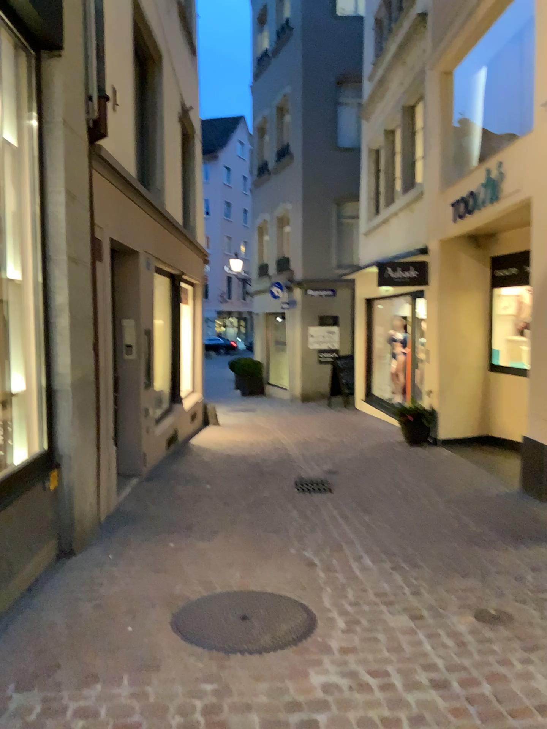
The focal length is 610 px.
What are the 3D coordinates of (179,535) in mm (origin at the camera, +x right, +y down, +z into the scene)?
(-698, 1346, 4551)

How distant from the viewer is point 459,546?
13.9ft

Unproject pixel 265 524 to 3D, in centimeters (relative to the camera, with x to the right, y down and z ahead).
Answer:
(-6, 133, 482)

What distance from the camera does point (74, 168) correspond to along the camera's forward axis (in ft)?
12.6

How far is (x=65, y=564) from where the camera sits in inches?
151

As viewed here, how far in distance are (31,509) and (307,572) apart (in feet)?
5.56

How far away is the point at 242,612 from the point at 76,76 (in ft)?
10.8

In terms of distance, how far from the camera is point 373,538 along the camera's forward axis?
4.43 meters

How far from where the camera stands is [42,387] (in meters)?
3.89

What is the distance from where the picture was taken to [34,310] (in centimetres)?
384

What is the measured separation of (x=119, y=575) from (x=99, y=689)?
131 cm

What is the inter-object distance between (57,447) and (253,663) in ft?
6.29

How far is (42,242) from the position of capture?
3873mm

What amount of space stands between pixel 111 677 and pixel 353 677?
39.4 inches

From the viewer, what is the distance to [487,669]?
2.55 meters

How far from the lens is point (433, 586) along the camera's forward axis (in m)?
3.54

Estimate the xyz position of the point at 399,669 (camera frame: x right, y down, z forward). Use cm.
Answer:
(54, 133, 257)
